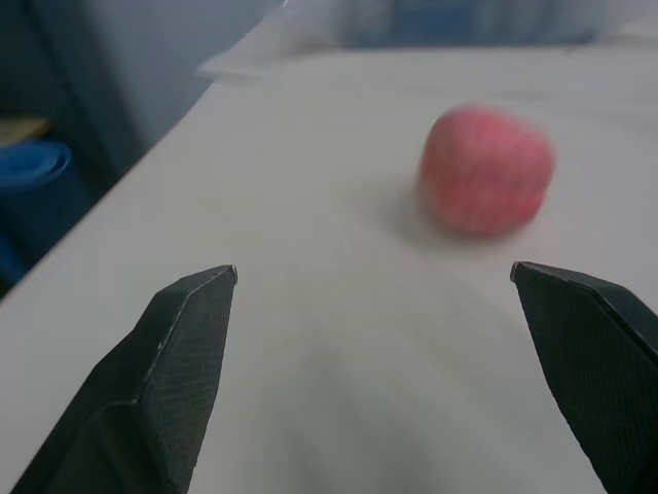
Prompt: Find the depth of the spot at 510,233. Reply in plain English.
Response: The camera is 20.9 centimeters from the spot at 510,233.

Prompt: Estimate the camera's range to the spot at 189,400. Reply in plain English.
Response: Maybe 6.9 centimeters.

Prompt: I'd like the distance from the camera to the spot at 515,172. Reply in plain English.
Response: About 18.9 centimeters.

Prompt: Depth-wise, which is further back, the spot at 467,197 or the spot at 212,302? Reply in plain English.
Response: I think the spot at 467,197.

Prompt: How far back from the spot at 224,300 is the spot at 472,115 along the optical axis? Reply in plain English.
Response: 11.0 centimeters.

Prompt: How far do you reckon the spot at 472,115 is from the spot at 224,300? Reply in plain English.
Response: Just about 16.6 centimeters.

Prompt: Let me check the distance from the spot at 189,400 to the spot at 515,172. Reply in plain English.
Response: I get 17.5 centimeters.

